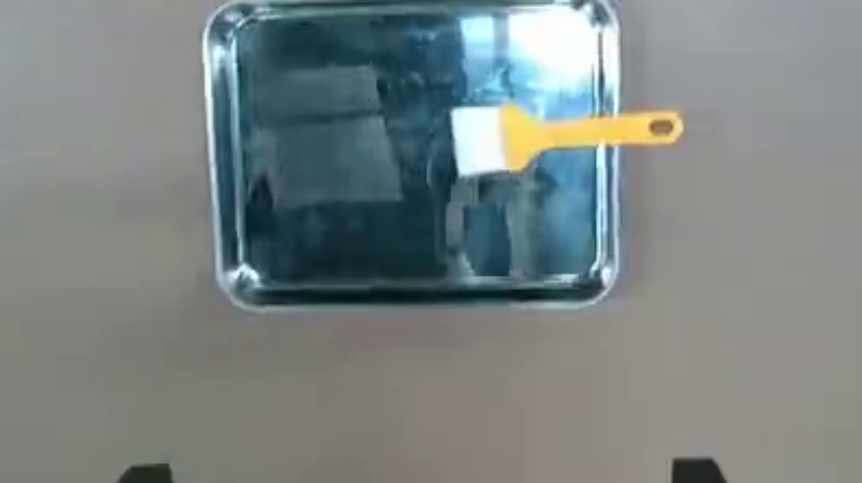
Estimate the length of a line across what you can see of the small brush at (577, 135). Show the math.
Physical span ≈ 14.7 cm
Endpoints: (454, 142), (682, 130)
Apparent span = √((682 − 454)² + (142 − 130)²) = 228 px
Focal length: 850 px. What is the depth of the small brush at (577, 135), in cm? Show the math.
Depth = focal length × physical span ÷ apparent span = 850 × 14.7 ÷ 228 = 54.8 cm
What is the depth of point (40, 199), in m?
0.58
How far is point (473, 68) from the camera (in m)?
0.55
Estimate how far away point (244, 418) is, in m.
0.59
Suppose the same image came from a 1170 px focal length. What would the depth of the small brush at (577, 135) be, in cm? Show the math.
Depth = focal length × physical span ÷ apparent span = 1170 × 14.7 ÷ 228 = 75.4 cm
